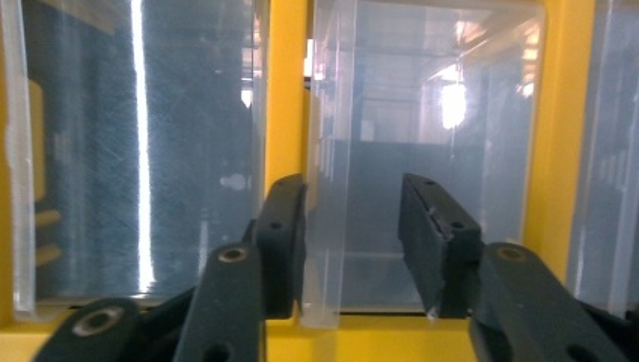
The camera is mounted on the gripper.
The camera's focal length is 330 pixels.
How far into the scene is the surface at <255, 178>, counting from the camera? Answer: around 0.116 m
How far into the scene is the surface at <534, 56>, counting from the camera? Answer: around 0.114 m
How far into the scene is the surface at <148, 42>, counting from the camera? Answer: around 0.110 m
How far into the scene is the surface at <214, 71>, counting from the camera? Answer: around 0.113 m
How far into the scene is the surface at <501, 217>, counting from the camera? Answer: around 0.114 m
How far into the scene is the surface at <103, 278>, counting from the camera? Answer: around 0.114 m
